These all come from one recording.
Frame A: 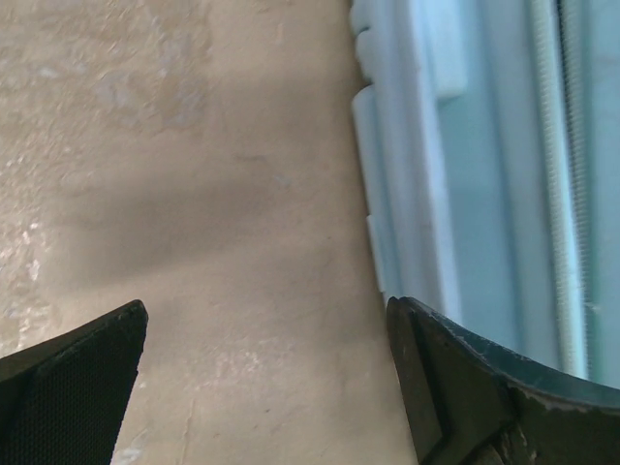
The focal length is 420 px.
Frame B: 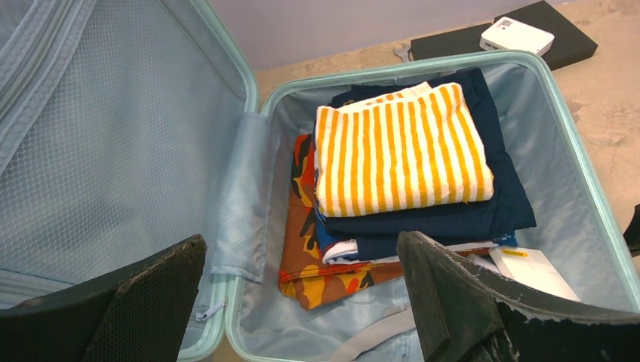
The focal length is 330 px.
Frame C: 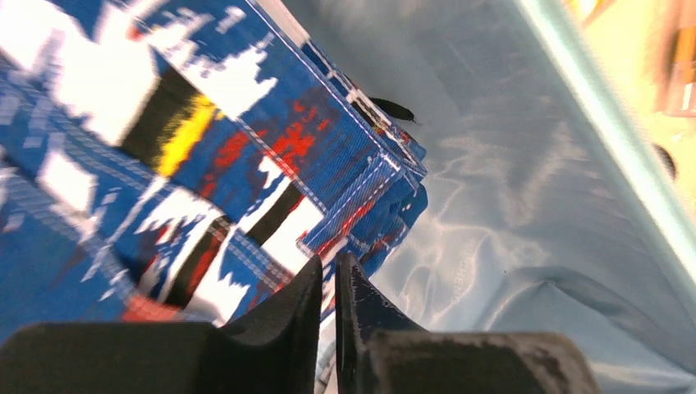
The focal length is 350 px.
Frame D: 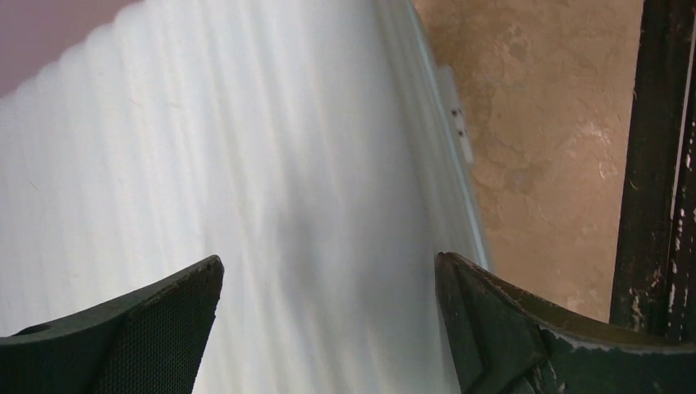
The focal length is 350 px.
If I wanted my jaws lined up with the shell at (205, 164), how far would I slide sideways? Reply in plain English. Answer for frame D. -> 7.6 cm to the left, approximately.
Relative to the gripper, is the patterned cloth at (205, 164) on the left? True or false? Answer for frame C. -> True
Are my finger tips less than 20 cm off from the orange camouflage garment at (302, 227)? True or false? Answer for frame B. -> False
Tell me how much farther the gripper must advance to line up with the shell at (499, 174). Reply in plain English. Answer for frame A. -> About 2.4 cm.
